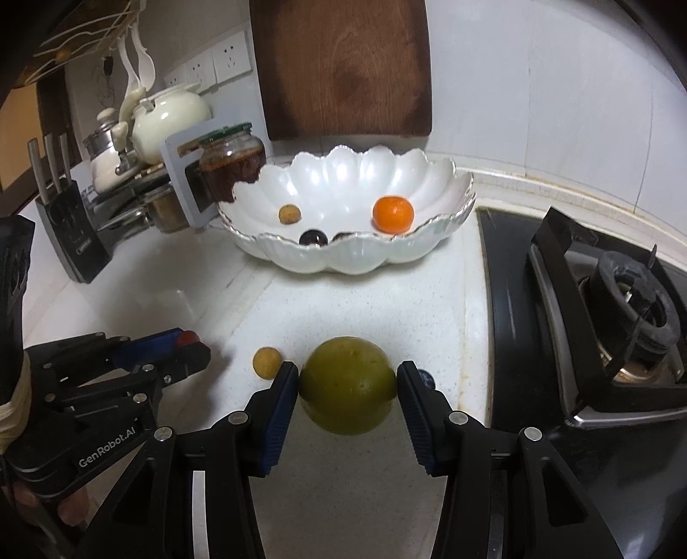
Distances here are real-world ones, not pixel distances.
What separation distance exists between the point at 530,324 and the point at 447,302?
0.08 m

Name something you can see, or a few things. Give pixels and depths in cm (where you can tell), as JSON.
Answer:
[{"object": "knife block", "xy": [71, 228]}, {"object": "gas stove", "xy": [601, 318]}, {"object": "large yellow-green round fruit", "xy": [348, 385], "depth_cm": 10.4}, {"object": "small dark blue fruit", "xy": [427, 379]}]

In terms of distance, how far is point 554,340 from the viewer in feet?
0.51

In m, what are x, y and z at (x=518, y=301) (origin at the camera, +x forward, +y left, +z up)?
(0.198, -0.151, -0.005)

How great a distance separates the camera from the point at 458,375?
0.16 meters

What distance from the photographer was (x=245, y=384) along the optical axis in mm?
178

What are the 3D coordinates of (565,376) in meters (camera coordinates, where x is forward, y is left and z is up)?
(0.129, -0.150, -0.056)

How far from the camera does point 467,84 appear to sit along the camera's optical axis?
0.25 metres

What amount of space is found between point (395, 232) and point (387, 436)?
20.1 cm

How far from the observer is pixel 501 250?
25.3cm

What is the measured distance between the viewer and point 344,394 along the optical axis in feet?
0.34

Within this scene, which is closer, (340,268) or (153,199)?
(340,268)

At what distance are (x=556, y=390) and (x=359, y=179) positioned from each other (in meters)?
0.36

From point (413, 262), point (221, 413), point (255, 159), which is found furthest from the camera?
point (255, 159)

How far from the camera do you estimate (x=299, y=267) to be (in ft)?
0.72

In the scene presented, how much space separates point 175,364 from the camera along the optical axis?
0.403 ft

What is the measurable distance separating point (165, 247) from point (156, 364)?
354mm

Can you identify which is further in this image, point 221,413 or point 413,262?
point 413,262
